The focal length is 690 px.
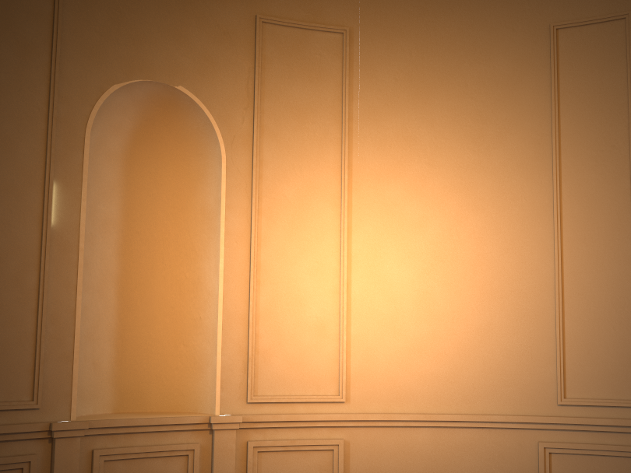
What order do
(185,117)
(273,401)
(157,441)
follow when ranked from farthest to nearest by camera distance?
(185,117), (273,401), (157,441)

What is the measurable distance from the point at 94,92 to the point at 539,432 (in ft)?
12.4

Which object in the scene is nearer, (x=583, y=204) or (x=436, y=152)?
(x=583, y=204)

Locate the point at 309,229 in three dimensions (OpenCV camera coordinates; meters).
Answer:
(-0.04, -0.05, 5.07)

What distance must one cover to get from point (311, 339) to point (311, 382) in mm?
306

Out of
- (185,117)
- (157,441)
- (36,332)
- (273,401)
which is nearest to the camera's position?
(36,332)

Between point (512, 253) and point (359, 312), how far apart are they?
3.96 ft

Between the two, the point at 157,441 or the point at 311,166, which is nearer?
the point at 157,441

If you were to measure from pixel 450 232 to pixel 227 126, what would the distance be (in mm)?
1798

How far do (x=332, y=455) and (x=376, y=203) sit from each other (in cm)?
187

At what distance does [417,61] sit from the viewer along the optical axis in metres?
5.37

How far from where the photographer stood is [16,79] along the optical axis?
14.0 feet

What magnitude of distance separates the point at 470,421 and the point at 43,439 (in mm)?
2826

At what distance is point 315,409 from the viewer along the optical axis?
191 inches

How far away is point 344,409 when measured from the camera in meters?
4.89

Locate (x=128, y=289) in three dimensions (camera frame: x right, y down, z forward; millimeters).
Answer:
(-1327, 384, 4980)

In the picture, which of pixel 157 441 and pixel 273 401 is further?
pixel 273 401

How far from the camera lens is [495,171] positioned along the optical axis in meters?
5.15

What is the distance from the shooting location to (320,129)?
523cm

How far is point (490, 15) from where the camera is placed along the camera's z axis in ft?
17.6

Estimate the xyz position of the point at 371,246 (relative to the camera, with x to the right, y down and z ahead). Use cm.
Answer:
(42, 7, 512)

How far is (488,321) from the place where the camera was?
496 cm

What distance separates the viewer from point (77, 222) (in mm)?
4399
